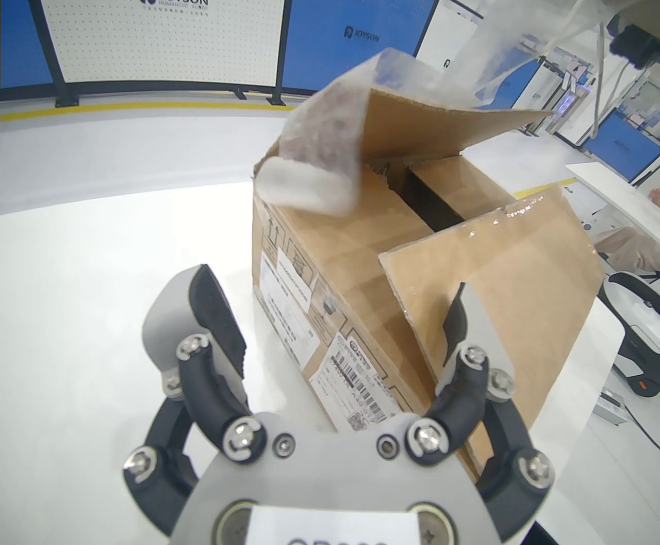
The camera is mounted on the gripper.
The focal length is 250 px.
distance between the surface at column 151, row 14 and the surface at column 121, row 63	1.2 ft.
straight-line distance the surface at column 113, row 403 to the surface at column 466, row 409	0.9 ft.
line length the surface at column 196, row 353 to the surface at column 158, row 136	6.4 ft.
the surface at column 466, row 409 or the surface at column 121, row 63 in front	The surface at column 466, row 409.
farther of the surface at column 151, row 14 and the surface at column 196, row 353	The surface at column 151, row 14.
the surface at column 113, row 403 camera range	0.7 ft.
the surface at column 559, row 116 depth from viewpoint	15.7 ft.
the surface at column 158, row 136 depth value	4.8 ft.
